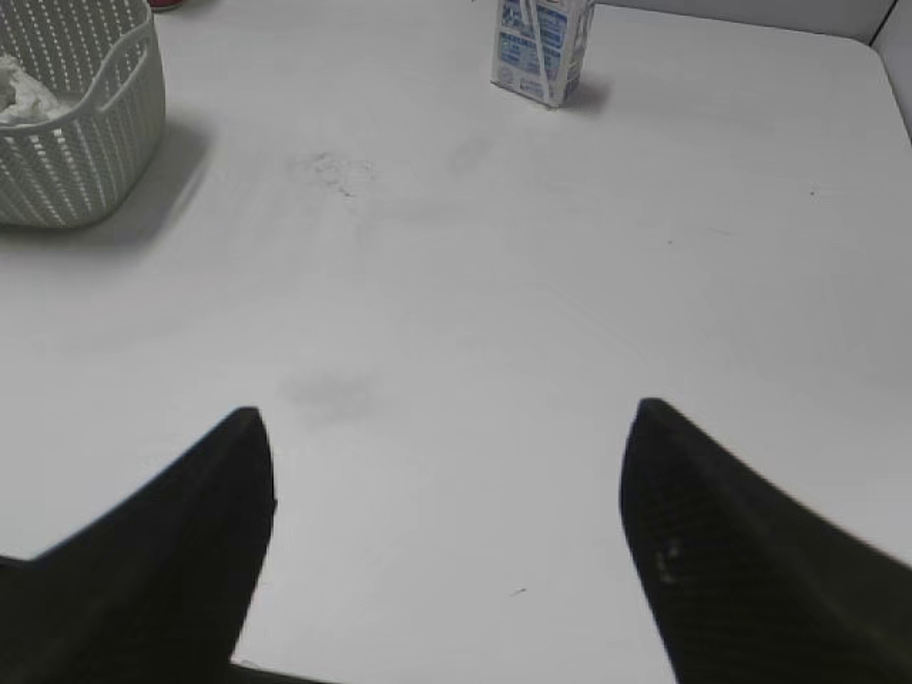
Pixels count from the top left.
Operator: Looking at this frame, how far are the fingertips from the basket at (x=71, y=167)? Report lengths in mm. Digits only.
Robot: 344
